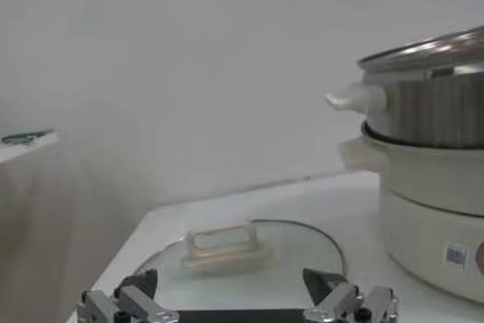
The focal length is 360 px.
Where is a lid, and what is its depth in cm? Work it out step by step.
Location: (229, 268)
Opposite edges: (141, 266), (344, 263)
Size in pixels = √((344 − 141)² + (266 − 263)²) = 203 px
Actual size ≈ 28.3 cm
Distance = focal length × actual size ÷ size in pixels = 360 × 28.3 ÷ 203 = 50.2 cm
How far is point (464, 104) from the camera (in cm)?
26.2
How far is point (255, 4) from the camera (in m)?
0.640
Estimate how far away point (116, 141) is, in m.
0.763
